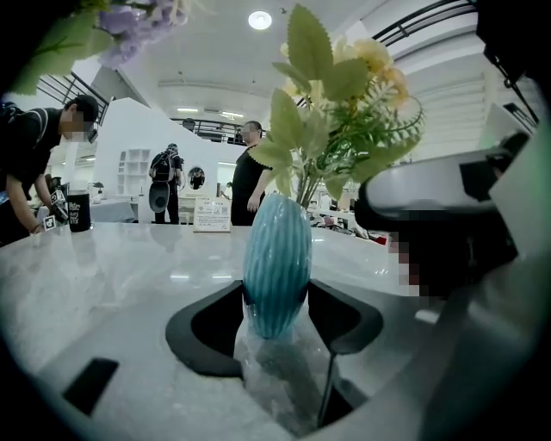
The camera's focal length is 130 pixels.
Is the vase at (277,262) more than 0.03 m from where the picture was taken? yes
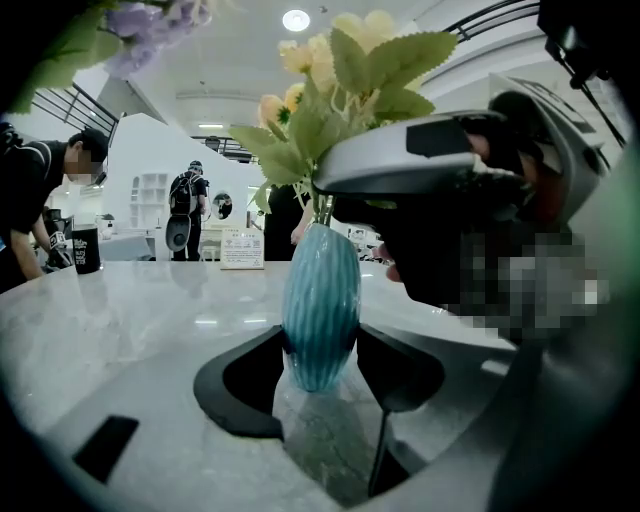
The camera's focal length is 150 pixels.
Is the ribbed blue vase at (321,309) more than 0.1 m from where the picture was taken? no
